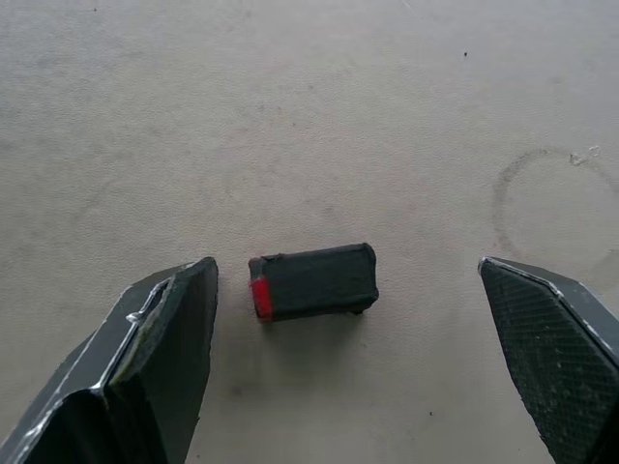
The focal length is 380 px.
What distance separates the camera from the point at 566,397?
0.217 ft

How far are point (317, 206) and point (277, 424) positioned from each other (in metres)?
0.062

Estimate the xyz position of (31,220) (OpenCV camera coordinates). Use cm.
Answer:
(-7.4, -0.3, 10.2)

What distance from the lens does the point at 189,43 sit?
0.128 meters

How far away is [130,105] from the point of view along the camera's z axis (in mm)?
117

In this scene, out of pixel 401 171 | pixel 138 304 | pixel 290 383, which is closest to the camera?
pixel 138 304

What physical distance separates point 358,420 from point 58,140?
0.117m

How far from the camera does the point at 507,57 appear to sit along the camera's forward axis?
0.152 m

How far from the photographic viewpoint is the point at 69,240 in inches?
4.03

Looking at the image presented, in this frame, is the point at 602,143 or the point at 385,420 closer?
the point at 385,420

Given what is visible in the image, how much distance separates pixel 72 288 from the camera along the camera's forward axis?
3.88 inches

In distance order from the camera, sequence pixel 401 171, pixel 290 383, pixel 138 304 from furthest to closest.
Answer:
pixel 401 171 → pixel 290 383 → pixel 138 304

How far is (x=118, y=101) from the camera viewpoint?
0.117 metres

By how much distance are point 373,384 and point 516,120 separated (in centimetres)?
11.2

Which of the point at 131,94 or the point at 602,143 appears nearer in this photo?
the point at 131,94

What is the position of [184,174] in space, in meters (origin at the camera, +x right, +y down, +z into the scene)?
(-0.036, -0.017, 0.113)

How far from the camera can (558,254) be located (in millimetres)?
128

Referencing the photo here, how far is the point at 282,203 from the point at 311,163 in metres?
0.017

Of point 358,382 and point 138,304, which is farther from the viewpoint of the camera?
point 358,382

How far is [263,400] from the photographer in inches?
3.89

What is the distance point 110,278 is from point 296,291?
0.050 meters

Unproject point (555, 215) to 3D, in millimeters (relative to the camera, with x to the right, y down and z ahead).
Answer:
(89, -6, 133)

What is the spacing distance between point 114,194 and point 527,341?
0.361 ft
